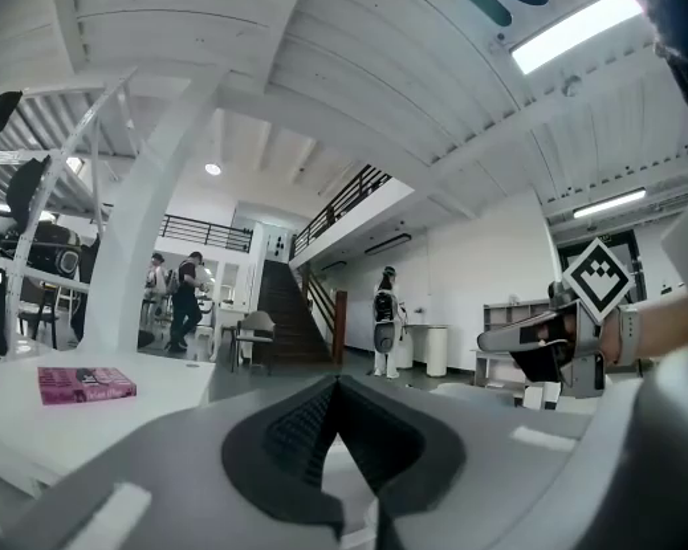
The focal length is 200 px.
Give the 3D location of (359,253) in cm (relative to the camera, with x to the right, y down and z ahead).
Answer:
(42.6, -57.2, 532.9)

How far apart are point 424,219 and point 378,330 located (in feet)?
7.354

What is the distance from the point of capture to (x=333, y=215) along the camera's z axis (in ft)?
17.433

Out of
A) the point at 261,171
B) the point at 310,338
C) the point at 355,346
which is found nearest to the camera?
the point at 310,338

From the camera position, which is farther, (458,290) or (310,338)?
(310,338)

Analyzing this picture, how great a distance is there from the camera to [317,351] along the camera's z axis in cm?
365.8

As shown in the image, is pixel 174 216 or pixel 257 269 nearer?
pixel 257 269

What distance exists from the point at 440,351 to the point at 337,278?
4047mm

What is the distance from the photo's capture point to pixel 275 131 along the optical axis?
18.254ft

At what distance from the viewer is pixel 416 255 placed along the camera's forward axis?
390.2 centimetres

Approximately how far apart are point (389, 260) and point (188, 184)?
7.410 metres

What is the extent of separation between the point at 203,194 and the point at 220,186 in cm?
71.4

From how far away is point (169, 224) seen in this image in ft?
17.653

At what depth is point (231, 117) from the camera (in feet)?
15.322

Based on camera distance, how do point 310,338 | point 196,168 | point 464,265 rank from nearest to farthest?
point 464,265 < point 310,338 < point 196,168

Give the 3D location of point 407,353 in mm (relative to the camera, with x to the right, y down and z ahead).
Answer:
(1127, 1380, 3306)

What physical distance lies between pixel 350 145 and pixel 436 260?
102.57 inches

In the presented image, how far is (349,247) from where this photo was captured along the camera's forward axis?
498.2 cm

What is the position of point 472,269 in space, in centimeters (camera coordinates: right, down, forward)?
(206.9, -9.3, 291.0)

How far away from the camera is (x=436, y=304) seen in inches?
132.87

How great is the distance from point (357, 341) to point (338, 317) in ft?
5.859

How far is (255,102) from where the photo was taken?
4.202ft

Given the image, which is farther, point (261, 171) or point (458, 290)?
point (261, 171)
